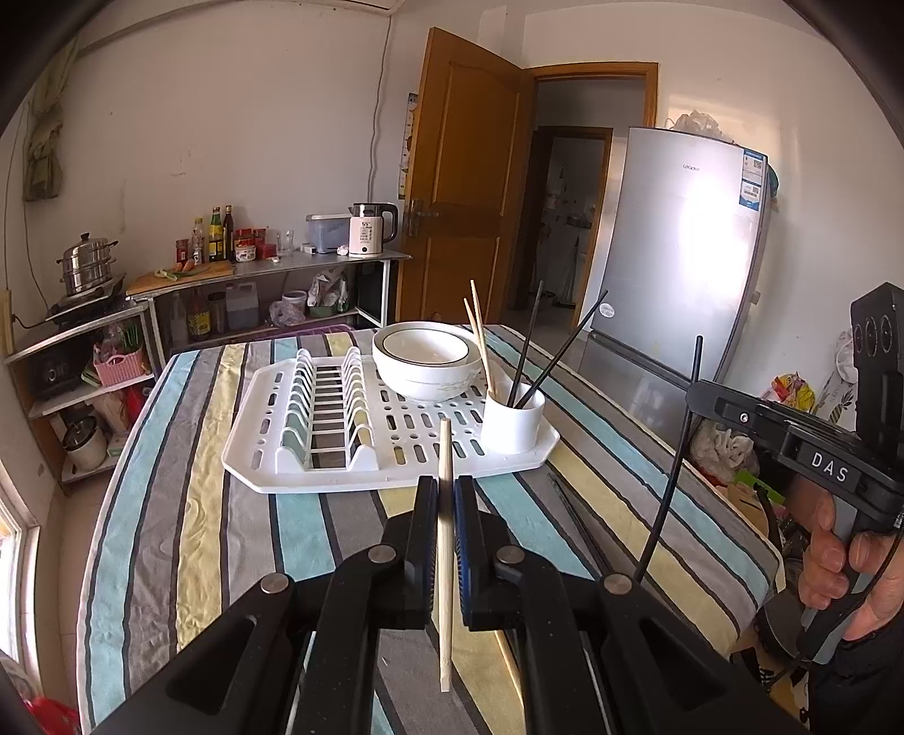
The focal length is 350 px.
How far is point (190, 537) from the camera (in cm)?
23.6
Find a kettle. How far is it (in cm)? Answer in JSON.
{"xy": [365, 236], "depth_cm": 130.5}
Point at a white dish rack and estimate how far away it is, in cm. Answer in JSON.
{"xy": [318, 424], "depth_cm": 40.7}
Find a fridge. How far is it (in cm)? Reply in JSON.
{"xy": [692, 215], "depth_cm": 73.2}
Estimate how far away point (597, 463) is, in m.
0.411
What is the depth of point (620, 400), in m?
1.112
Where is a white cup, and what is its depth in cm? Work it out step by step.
Location: (509, 429)
Endpoints: (484, 406), (541, 416)
Size in the image = √((541 − 484)² + (416 − 406)²) = 58 px
Actual size ≈ 6.5 cm
Distance from the camera = focal length × actual size ÷ size in the image = 350 × 6.5 ÷ 58 = 39.2 cm
